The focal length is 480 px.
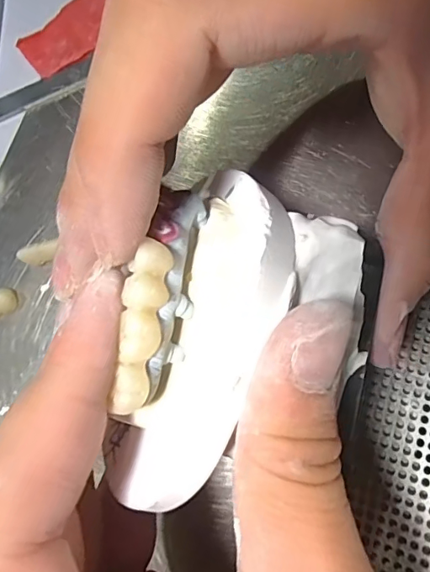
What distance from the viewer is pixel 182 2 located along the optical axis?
6.8 centimetres

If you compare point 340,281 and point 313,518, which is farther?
point 340,281

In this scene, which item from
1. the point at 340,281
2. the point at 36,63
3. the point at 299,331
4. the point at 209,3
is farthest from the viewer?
the point at 36,63

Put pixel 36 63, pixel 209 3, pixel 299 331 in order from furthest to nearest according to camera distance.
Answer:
pixel 36 63, pixel 299 331, pixel 209 3

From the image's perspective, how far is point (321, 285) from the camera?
10.8 centimetres

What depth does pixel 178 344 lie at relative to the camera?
0.347ft

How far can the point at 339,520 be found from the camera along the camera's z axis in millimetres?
89

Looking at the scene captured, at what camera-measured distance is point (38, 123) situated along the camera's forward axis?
19.9 centimetres

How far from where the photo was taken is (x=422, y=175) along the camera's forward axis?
4.30 inches

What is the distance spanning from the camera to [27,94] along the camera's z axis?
19.8 centimetres

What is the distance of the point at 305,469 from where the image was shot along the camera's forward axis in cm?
8.9

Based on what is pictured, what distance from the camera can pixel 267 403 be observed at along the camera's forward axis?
91mm

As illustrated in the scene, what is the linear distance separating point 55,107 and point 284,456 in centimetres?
16.8

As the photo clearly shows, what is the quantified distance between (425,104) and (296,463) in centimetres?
8.2

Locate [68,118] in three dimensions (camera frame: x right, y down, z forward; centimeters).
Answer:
(-5.9, -7.0, 19.7)

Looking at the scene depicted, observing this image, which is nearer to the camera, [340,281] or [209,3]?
[209,3]

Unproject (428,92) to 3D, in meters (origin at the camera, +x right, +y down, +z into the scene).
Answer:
(0.050, -0.045, 0.101)

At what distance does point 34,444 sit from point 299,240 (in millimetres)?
63

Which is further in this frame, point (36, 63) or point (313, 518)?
point (36, 63)

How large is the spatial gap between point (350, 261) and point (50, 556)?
76 mm

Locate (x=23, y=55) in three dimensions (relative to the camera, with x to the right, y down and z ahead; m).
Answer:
(-0.080, -0.099, 0.202)

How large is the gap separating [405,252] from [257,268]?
40mm
